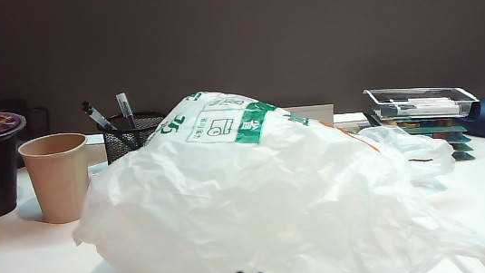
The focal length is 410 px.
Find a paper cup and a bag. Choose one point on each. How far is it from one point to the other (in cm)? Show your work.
Paper cup: at (54, 158), depth: about 46.5 cm
Bag: at (247, 186), depth: about 32.8 cm
Gap in the image plane: about 23.1 cm
Depth gap = 46.5 - 32.8 = 13.7 cm
Distance = sqrt(gap in the image plane^2 + depth gap^2) = sqrt(23.1^2 + 13.7^2) = 26.9 cm
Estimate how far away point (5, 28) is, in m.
0.65
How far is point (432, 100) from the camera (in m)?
0.74
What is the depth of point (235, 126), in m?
0.36
